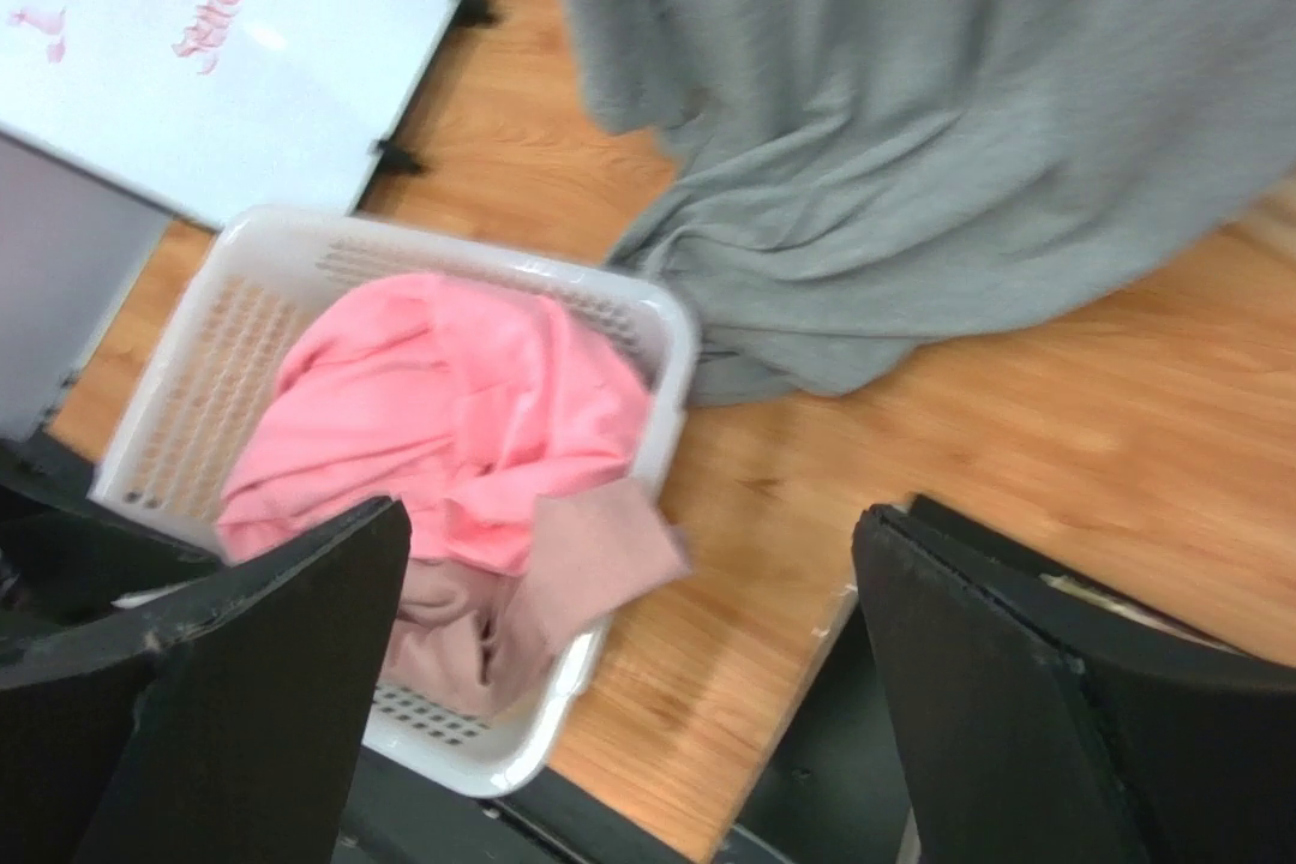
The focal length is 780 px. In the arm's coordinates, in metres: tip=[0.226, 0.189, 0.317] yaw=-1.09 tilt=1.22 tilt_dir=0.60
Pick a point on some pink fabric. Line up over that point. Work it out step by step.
Pink fabric: pixel (460, 403)
Spot straight below the gripper: (806, 628)
Error right in the picture ≈ -0.166 m
Error up in the picture ≈ 0.117 m
Picture right, in the arm's axes = (cos(yaw), sin(yaw)) = (cos(-1.09), sin(-1.09)) = (0.462, -0.887)
Picture up, in the arm's axes = (-sin(yaw), cos(yaw)) = (0.887, 0.462)
Move = error right × picture right + error up × picture up = -0.166 × (0.462, -0.887) + 0.117 × (0.887, 0.462) = (0.027, 0.201) m
New position = tip + move = (0.226, 0.189) + (0.027, 0.201) = (0.253, 0.390) m
Length of the move = √(0.027² + 0.201²) = 0.203 m
Lined up before the move (within 0.02 m)? 0.203 ≥ 0.02, so no
